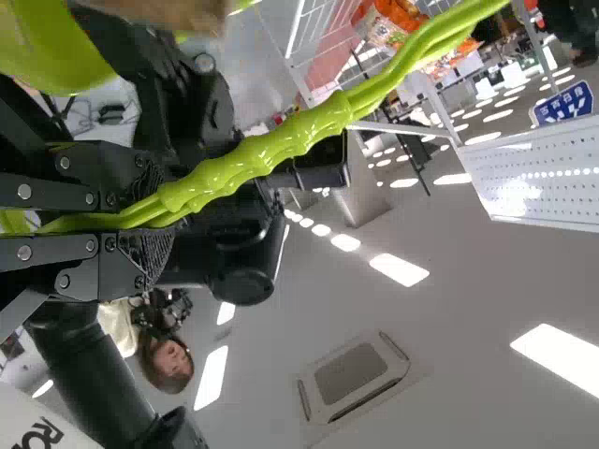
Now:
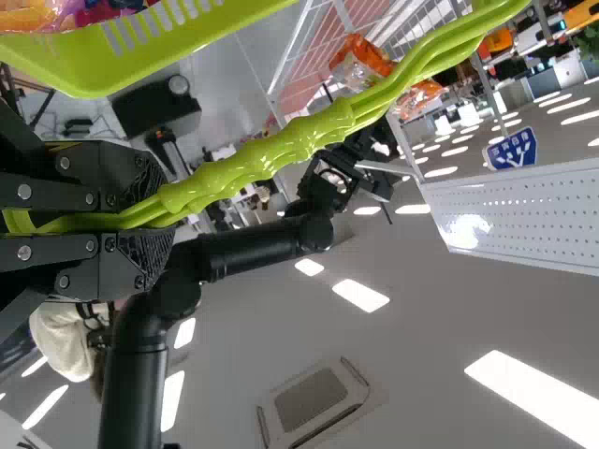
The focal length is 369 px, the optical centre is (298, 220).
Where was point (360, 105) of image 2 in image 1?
moved
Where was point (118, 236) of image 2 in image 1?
on the gripper
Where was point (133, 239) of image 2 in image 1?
on the gripper
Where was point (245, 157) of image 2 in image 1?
moved
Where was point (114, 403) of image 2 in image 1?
moved
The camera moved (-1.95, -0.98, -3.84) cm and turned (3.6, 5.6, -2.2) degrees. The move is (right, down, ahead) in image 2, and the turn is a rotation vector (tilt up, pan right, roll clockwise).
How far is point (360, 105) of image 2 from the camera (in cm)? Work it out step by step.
Match in image 1: it moved, so can't triangulate
Depth by eye ≈ 15.9 cm
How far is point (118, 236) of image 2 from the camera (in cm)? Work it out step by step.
Match in image 1: it moves with the camera, so can't triangulate
Depth by eye ≈ 15.4 cm
